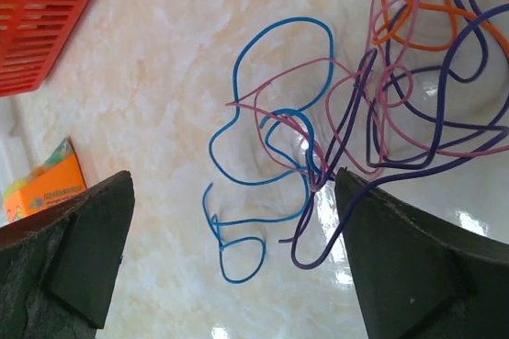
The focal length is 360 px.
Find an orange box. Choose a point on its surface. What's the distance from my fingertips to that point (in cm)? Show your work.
Where the fingertips would meet: at (235, 177), depth ≈ 14.9 cm
Orange box: at (59, 183), depth ≈ 38.8 cm
Forward = object depth − fingertip depth = 38.8 − 14.9 = 23.9 cm
Right of the fingertips ≈ -19.7 cm
Down from the fingertips ≈ 3.9 cm
Distance = √(forward² + right² + down²) = √(23.9² + (-19.7)² + 3.9²) = 31.2 cm
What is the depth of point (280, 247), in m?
0.233
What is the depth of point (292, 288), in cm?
23.1
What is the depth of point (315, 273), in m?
0.217
